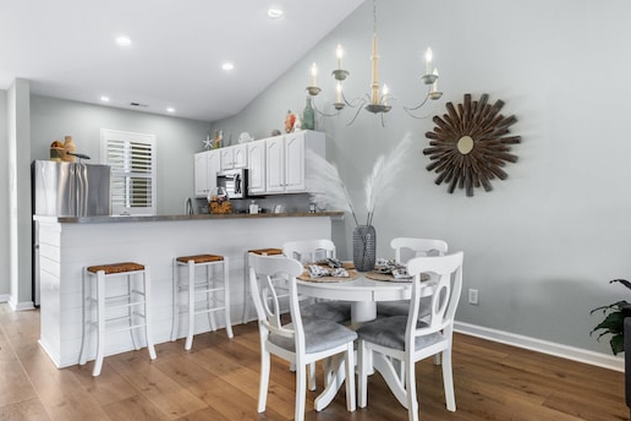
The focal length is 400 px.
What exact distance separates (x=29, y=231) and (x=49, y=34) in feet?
7.46

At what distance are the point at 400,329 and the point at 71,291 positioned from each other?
247 centimetres

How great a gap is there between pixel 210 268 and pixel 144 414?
160 cm

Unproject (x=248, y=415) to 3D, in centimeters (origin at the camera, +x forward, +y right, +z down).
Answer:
(223, -37, 115)

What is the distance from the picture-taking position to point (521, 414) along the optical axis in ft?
7.12

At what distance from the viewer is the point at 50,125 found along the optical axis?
547 centimetres

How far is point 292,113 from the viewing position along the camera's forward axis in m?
5.32

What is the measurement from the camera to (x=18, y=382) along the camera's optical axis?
9.05 ft

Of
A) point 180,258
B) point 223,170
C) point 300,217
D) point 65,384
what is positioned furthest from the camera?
point 223,170

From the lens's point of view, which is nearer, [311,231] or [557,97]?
[557,97]

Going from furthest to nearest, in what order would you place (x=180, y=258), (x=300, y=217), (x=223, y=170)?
1. (x=223, y=170)
2. (x=300, y=217)
3. (x=180, y=258)

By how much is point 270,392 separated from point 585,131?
289cm

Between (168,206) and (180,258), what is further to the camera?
(168,206)

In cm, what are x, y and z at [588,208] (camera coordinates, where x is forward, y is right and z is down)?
(286, 204, -1)

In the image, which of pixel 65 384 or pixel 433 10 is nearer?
pixel 65 384

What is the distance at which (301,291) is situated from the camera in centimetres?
218

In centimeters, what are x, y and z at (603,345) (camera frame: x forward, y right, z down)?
(279, 210, 99)

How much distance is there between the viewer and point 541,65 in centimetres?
308

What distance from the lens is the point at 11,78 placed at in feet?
15.6

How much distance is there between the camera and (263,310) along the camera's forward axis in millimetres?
2232

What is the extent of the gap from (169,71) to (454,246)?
397 cm

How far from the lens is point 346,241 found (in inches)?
184

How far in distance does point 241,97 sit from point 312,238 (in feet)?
8.57
